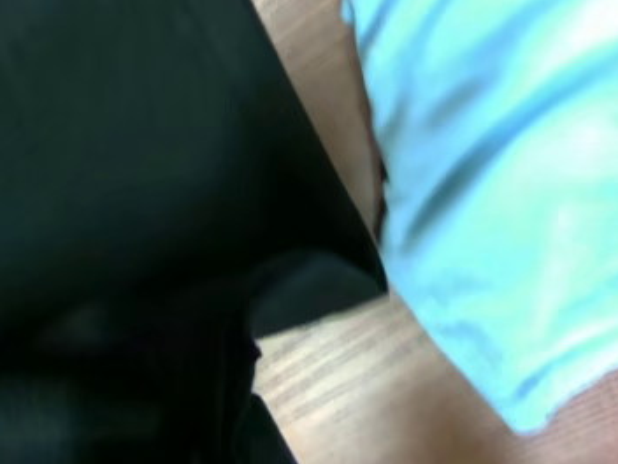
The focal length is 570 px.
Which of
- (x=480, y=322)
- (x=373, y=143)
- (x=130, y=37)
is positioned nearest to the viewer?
(x=130, y=37)

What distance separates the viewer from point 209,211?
0.676 feet

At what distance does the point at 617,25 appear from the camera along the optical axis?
19.1 cm

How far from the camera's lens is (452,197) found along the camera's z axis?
0.688ft

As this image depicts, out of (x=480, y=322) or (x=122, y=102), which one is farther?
(x=480, y=322)

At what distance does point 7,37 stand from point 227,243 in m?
0.105

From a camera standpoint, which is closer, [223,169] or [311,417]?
[223,169]

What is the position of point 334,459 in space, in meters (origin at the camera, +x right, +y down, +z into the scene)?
(0.010, 0.101, 0.259)

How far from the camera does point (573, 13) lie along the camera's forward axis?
0.621 feet

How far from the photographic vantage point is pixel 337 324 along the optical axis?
0.768ft

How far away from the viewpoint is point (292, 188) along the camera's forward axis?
20.5 centimetres

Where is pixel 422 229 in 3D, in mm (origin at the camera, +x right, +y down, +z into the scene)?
(40, -1, 214)

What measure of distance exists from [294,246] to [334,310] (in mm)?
32

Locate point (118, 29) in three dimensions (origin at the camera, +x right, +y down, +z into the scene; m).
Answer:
(-0.063, -0.067, 0.179)

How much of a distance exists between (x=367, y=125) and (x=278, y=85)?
3.5cm

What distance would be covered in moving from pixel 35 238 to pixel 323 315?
11.5 cm

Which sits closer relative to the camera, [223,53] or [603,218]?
[223,53]

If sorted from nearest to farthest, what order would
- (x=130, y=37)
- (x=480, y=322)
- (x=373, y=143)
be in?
(x=130, y=37) < (x=373, y=143) < (x=480, y=322)

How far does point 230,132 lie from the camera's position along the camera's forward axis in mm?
196

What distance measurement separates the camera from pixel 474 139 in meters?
0.201

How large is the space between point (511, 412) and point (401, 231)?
91mm

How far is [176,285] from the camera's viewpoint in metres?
0.215
